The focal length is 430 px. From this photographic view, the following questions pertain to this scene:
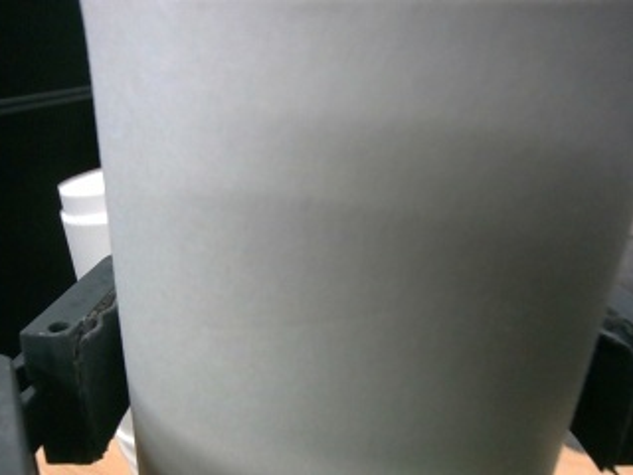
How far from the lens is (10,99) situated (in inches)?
44.59

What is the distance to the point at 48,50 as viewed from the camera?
1.20m

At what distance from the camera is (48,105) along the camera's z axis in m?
1.22

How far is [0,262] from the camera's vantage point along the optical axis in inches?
46.86

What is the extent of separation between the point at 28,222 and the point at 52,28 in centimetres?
57.5

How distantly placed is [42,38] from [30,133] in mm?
274

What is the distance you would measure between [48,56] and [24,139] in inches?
9.98

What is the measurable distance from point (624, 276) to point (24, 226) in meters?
2.10

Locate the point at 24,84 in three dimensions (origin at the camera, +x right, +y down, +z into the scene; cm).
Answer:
(-82.2, -43.2, 116.0)

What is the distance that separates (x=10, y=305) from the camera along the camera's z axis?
1232 millimetres

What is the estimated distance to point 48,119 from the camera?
123.7 centimetres

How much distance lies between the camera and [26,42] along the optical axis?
115.4 cm

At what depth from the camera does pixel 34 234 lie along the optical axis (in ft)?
4.12

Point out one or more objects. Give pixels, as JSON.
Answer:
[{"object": "cup wall", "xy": [370, 238]}]

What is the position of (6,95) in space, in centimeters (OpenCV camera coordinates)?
(-85.0, -38.9, 112.8)
